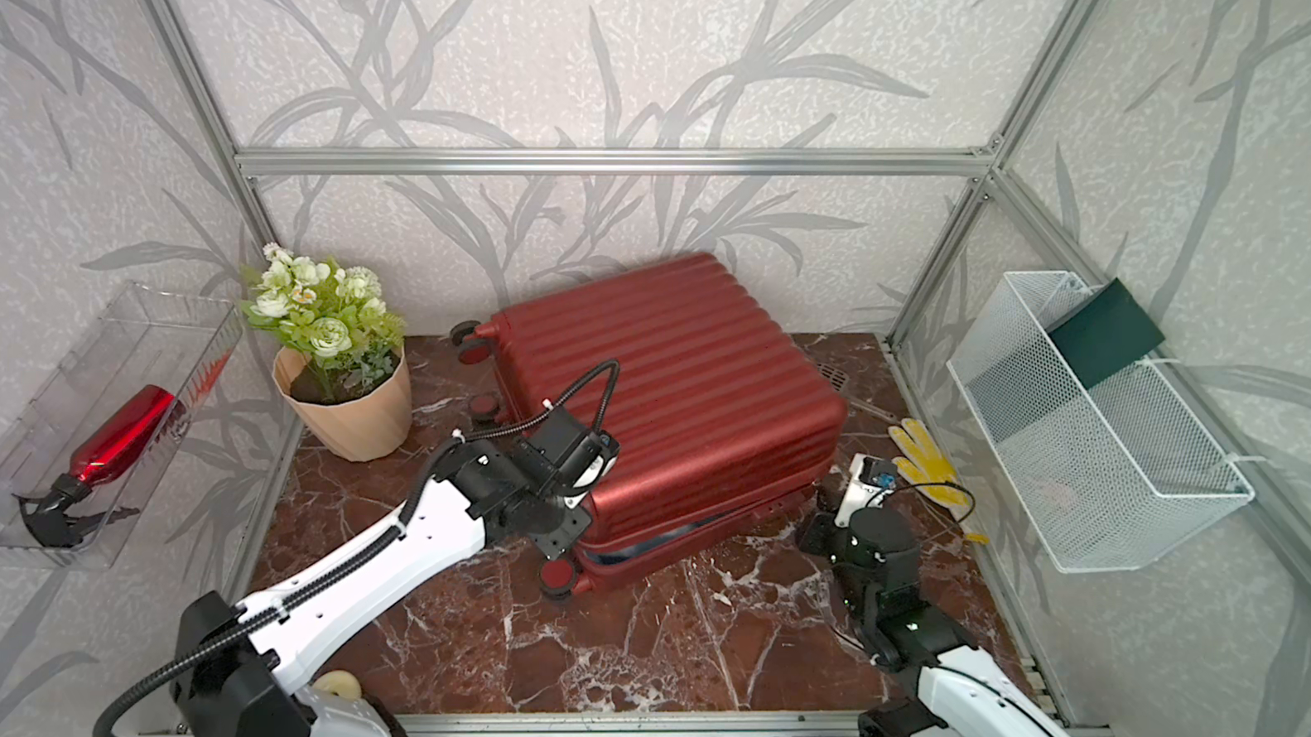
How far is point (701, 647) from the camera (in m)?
0.852
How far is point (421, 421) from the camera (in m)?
1.106
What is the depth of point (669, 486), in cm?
78.0
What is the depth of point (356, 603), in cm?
44.5
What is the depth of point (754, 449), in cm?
78.2
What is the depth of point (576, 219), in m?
1.071
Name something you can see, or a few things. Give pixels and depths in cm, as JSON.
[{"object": "white flowers green plant", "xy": [351, 338], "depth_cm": 87.0}, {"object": "beige flower pot", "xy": [356, 408], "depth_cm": 91.2}]
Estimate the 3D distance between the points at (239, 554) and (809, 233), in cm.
112.1
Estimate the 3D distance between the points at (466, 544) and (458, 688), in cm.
42.2
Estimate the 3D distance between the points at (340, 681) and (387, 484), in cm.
32.0
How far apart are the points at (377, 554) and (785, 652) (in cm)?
63.2
